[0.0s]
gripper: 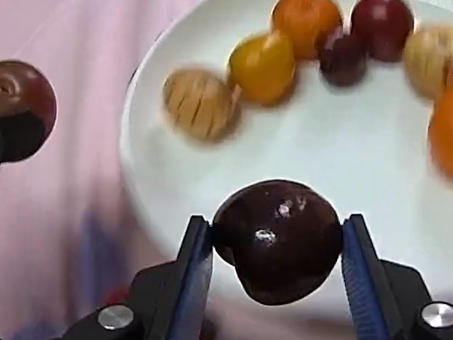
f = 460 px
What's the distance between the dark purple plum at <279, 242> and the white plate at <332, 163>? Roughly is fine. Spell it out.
five inches
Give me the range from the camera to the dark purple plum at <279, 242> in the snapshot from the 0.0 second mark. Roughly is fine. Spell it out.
four inches
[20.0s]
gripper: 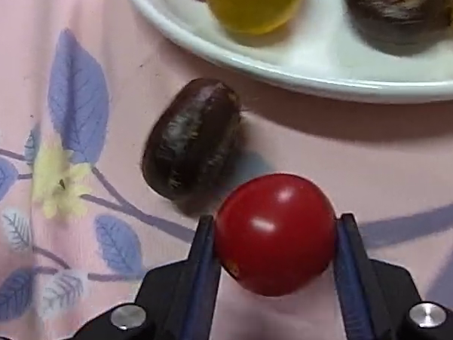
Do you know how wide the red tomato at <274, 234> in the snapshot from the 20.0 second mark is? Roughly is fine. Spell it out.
one inch
